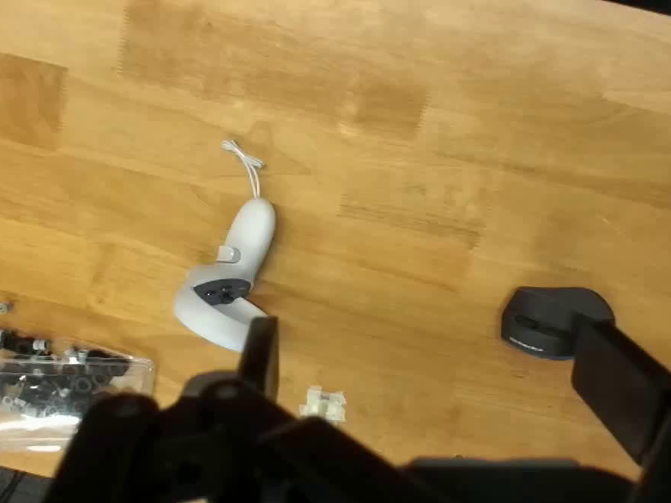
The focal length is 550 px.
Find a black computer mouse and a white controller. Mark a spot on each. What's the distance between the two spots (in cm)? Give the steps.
Black computer mouse: at (547, 311), depth ≈ 50.5 cm
White controller: at (214, 308), depth ≈ 48.4 cm
Gap across the image ≈ 29.9 cm
Depth gap = 50.5 - 48.4 = 2.1 cm
Distance = √(gap across the image² + depth gap²) = √(29.9² + 2.1²) = 30.0 cm
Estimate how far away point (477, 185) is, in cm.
50.7
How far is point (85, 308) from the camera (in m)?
0.578
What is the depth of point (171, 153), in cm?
52.2
